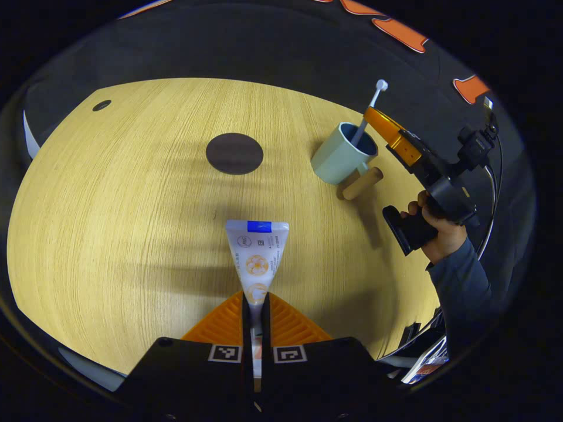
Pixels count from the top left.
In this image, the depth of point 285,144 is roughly 33cm.
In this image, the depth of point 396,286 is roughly 32cm.
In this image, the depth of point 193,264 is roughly 21cm.
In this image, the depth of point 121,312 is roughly 14cm.
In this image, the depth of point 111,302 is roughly 14cm.
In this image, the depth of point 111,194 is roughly 19cm.
